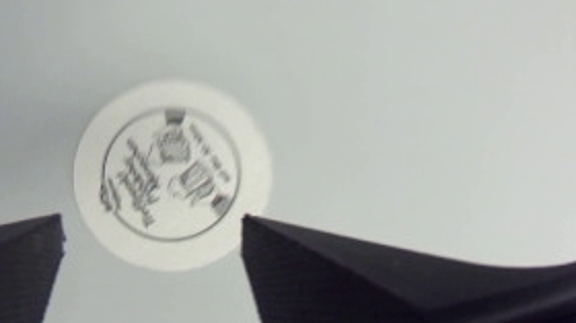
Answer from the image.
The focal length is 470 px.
real distance the point at (208, 167) to the point at (498, 7) - 24 cm.
depth excess of the point at (268, 21) over the point at (118, 145) - 4 cm.
measured distance the point at (340, 270) to the point at (95, 305) - 17 cm.
camera range to the point at (95, 305) - 21 cm.
camera distance difference the point at (498, 7) vs the point at (340, 270) - 22 cm.
spatial distance the point at (268, 21) to the point at (52, 42) - 13 cm.
depth at the point at (52, 42) - 24 cm.
